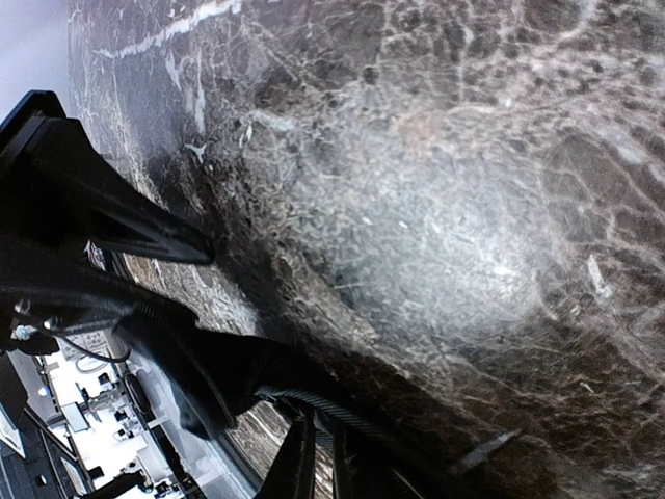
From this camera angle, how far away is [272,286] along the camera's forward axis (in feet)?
0.34

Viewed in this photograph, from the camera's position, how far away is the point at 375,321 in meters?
0.08

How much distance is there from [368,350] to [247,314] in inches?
2.24

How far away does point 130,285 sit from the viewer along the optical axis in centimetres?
9.8

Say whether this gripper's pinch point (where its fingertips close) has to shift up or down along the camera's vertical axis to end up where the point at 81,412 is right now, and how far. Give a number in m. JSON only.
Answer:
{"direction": "down", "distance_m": 1.478}

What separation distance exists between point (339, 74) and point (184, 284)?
140 millimetres

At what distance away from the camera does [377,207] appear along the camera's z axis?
0.220 ft

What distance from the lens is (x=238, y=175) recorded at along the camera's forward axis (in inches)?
3.97

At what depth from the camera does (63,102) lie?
1.483 feet

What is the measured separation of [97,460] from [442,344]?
3.63m

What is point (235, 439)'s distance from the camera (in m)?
0.20

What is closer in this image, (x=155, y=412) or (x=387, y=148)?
(x=387, y=148)

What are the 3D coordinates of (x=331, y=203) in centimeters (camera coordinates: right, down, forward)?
(0.2, -1.0, 7.6)

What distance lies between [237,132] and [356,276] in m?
0.05

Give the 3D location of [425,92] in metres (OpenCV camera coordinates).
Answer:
(0.017, -0.025, 0.052)

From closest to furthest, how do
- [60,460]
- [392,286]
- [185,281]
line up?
[392,286] < [185,281] < [60,460]

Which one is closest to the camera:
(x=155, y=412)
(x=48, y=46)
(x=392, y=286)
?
(x=392, y=286)

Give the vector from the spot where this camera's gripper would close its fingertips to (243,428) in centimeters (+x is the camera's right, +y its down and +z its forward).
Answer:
(-4.4, 4.8, 8.5)

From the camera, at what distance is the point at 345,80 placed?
63mm

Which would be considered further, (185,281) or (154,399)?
(154,399)

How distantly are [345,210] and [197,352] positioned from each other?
58 millimetres

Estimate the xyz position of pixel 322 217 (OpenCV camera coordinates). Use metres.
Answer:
(0.000, -0.007, 0.079)

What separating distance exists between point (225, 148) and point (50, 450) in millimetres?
5033

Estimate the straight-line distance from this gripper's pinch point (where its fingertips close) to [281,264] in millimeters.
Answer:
50

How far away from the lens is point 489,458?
6.2 centimetres

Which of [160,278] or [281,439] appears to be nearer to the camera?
[281,439]

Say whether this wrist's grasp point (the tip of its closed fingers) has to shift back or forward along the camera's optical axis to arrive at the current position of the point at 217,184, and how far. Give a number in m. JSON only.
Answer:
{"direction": "forward", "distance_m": 0.019}
